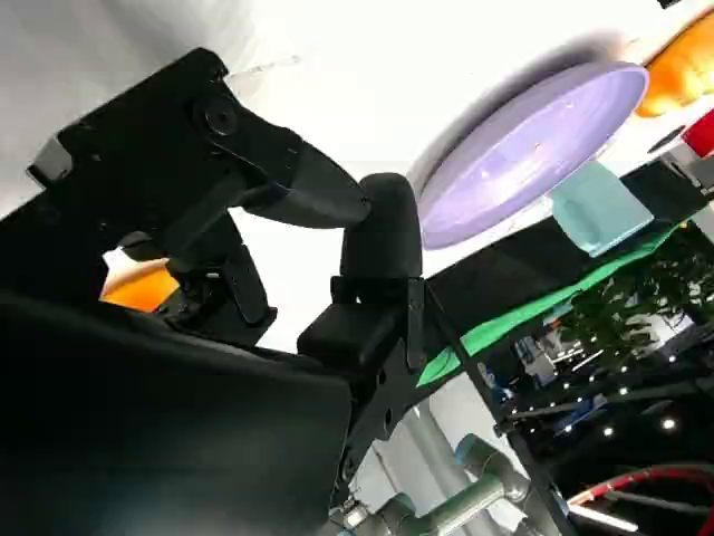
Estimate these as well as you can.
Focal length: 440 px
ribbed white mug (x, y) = not in view
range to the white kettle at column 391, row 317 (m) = not in this picture
measured depth of the plate at column 536, row 146 (m) = 0.36
camera depth of the point at column 586, row 17 (m) = 0.23
